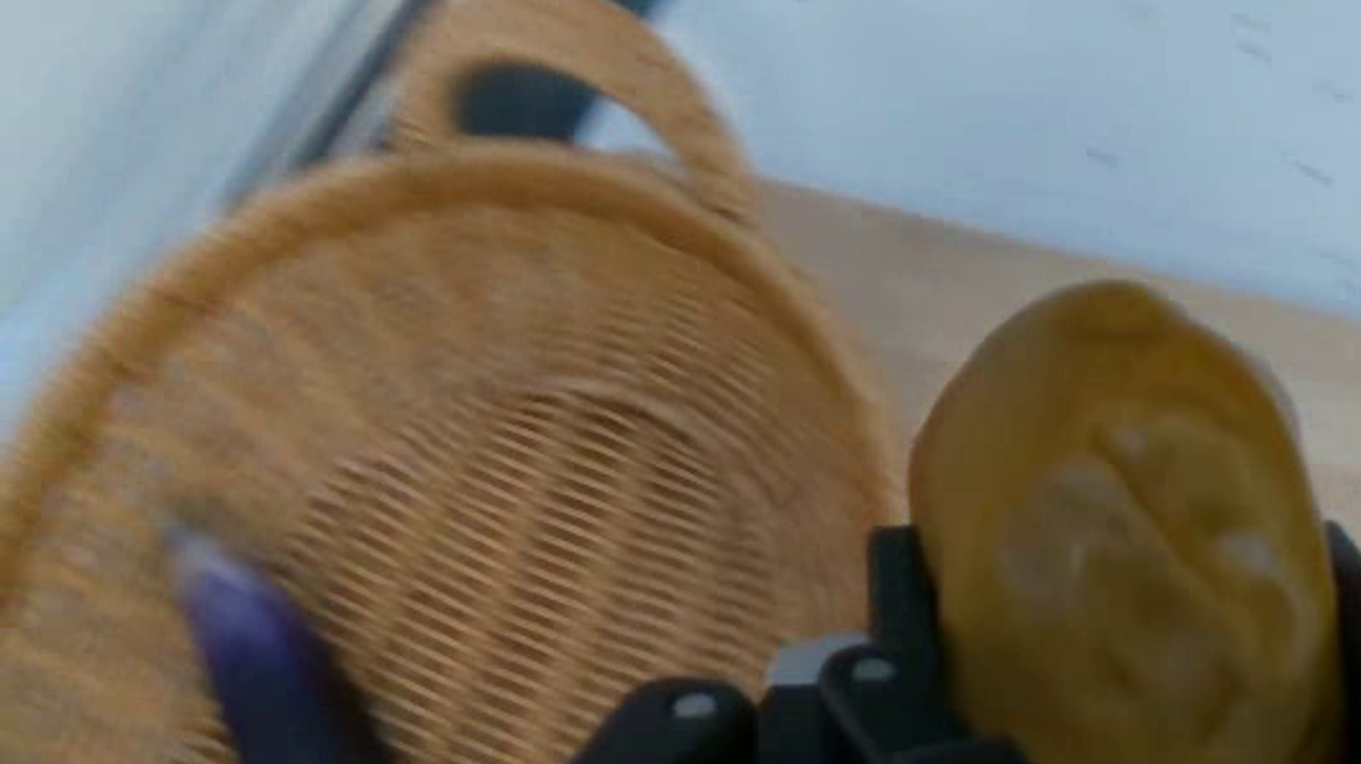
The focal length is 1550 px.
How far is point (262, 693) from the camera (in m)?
0.434
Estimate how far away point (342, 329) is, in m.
0.470
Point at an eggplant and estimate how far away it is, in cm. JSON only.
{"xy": [296, 755], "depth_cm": 42.2}
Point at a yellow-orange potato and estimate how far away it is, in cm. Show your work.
Position in the image: (1129, 557)
Edge pixels: (941, 630), (1324, 533)
Span in pixels = √((1324 − 941)² + (630 − 533)²) = 395 px
Real span ≈ 3.9 cm
Depth = focal length × real span / span in pixels = 1550 × 3.9 / 395 = 15.3 cm
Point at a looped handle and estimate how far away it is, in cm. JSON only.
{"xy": [552, 62], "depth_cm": 40.1}
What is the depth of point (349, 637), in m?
0.457
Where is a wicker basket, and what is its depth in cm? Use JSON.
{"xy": [516, 470], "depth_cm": 47.0}
